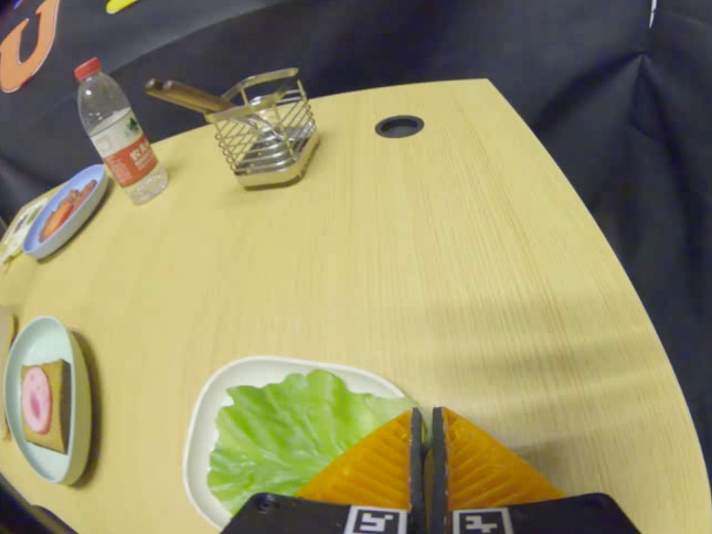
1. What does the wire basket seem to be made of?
Metal
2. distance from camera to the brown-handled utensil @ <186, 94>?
about 237mm
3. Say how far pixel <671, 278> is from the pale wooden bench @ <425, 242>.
about 595mm
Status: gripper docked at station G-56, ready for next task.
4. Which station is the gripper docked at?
The gripper is docked at station G-56.
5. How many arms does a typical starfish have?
Usually five
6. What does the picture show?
A gripper with orange fingers is over a pale wooden table holding a lettuce leaf on a white dish, other plates of food, a bottle and a wire basket.
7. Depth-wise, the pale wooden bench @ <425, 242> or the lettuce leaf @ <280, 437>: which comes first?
the lettuce leaf
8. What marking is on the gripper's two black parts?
Black and white square tags
